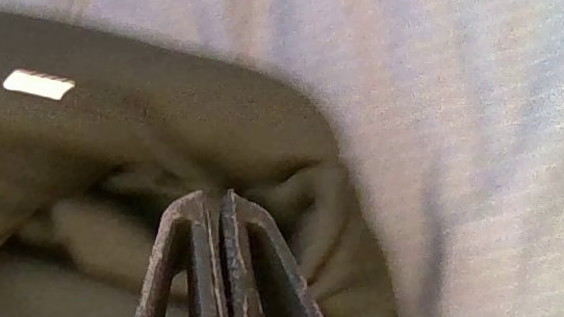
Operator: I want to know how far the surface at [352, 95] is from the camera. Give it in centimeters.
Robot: That's 32.5 cm.
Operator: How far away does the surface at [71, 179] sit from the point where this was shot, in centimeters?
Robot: The camera is 24.9 cm from the surface at [71, 179].
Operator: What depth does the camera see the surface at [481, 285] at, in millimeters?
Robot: Roughly 306 mm.
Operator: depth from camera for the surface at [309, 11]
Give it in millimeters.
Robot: It's 337 mm away.
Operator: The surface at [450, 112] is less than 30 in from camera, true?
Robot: Yes.
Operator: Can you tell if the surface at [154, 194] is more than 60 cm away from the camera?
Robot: No.
